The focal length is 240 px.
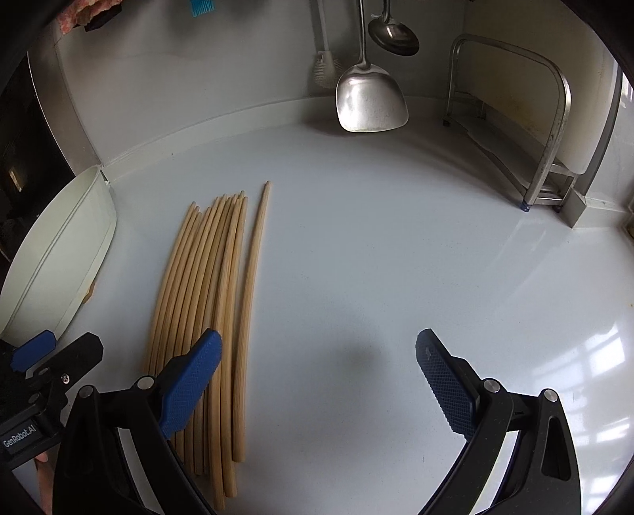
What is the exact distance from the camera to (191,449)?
10.1 cm

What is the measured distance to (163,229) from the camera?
0.729ft

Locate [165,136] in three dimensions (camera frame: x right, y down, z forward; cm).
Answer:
(-27.3, -23.7, 32.4)

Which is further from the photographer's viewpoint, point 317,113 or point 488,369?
point 317,113

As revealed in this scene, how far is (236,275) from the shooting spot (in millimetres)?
173

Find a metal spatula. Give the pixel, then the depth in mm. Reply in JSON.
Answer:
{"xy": [370, 100], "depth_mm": 246}

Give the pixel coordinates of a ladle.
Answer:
[392, 35]

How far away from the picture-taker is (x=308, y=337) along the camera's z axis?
0.145 m

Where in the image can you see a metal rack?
(550,131)

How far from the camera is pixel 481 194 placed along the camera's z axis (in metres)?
0.207

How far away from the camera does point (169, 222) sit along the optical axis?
0.228m

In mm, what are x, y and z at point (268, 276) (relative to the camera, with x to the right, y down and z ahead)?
(-36, 5, 174)

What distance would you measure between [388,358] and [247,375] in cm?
8.4

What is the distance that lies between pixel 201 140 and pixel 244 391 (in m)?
0.398

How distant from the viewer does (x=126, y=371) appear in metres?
0.135

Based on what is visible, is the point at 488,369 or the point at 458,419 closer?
the point at 458,419

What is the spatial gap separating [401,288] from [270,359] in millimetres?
97

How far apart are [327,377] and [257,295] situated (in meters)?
0.074

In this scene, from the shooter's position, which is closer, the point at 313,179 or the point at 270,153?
the point at 313,179

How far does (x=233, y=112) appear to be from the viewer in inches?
12.47

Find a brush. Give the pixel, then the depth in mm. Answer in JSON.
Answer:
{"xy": [327, 67], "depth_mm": 259}
